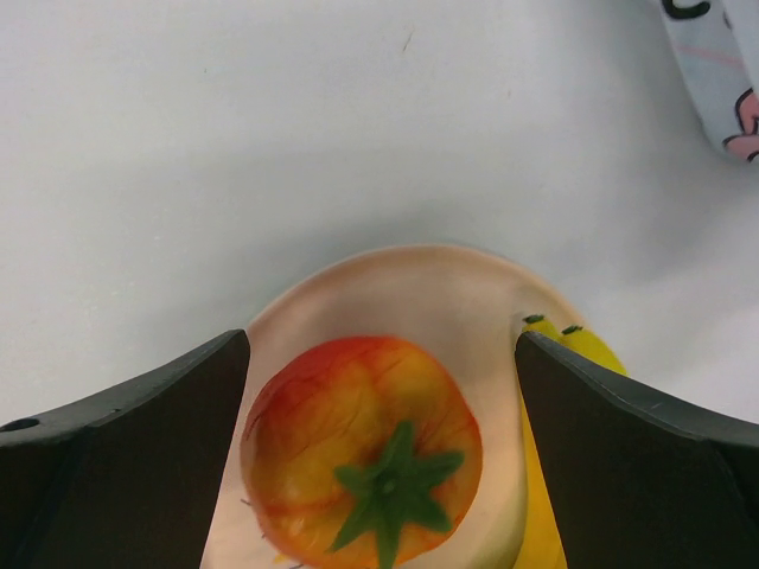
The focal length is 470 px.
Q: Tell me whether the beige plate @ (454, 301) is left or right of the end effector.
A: Right, I think.
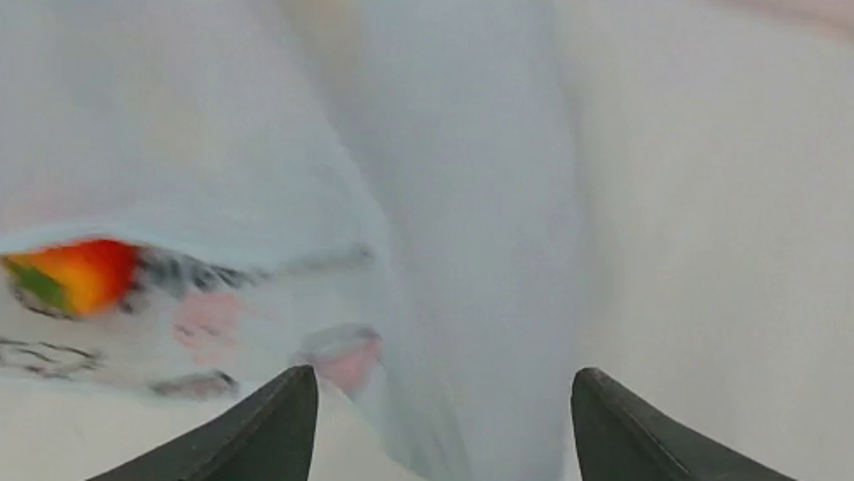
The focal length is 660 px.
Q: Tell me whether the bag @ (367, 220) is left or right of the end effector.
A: Left, I think.
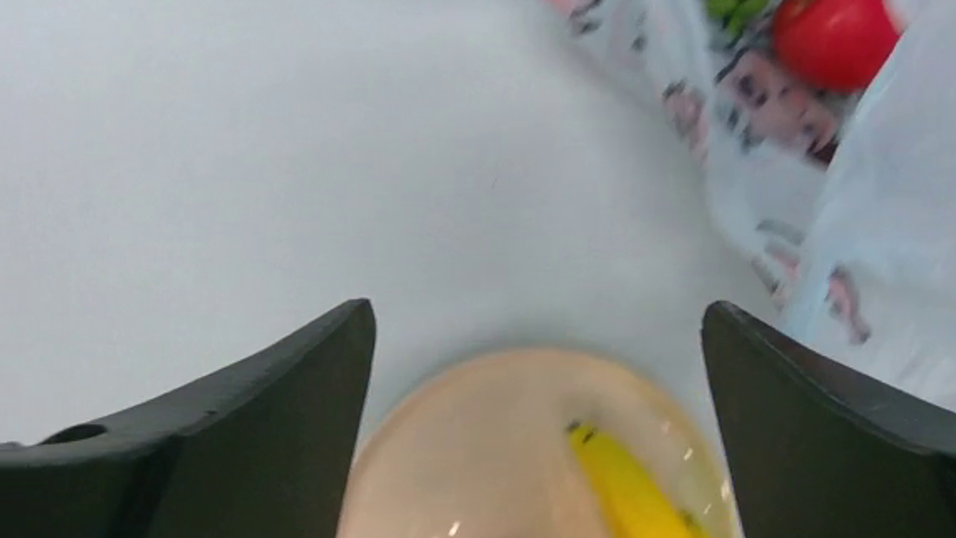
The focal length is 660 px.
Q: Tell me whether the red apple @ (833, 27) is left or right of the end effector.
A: Right, I think.
